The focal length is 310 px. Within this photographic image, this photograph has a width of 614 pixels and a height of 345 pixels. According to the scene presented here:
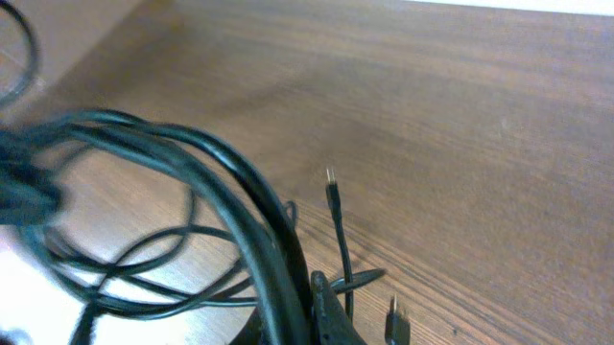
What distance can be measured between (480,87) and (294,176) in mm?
260

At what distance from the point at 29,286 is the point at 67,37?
603mm

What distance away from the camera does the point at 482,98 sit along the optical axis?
380mm

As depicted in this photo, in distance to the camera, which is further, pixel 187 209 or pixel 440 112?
pixel 187 209

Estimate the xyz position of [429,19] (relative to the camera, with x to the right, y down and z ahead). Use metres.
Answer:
(0.193, -0.235, 0.477)

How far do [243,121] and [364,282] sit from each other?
304mm

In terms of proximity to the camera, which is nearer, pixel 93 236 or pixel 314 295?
pixel 314 295

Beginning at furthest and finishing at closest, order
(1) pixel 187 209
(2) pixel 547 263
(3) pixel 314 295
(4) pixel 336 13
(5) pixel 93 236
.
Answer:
(4) pixel 336 13 > (5) pixel 93 236 > (1) pixel 187 209 > (2) pixel 547 263 > (3) pixel 314 295

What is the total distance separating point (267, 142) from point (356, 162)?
13.8cm

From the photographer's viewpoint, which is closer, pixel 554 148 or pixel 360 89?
pixel 554 148

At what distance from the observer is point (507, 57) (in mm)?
398

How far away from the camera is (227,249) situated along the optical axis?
379mm

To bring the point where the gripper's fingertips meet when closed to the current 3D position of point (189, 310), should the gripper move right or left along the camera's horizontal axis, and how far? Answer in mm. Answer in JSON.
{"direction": "left", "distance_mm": 131}

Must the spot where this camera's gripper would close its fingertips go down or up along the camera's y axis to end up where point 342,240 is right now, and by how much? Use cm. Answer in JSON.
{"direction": "down", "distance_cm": 4.1}

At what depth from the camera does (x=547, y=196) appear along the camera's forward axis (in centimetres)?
30.1

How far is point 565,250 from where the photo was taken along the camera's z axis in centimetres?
27.4

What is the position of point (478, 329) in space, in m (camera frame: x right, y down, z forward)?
(0.149, 0.136, 0.264)

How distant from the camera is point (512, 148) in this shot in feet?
1.104

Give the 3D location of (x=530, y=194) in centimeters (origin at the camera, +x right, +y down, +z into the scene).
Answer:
(22.5, 2.3, 30.7)

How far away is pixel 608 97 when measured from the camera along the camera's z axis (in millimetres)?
332

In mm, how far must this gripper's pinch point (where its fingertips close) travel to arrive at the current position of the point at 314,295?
19

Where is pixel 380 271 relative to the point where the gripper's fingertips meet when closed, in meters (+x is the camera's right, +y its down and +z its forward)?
(0.077, 0.066, 0.218)

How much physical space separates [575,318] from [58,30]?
3.405 feet

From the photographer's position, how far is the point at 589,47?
369 mm

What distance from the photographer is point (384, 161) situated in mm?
376

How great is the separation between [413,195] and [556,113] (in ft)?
0.599

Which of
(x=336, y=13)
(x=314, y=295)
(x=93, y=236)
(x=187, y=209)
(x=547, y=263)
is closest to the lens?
(x=314, y=295)
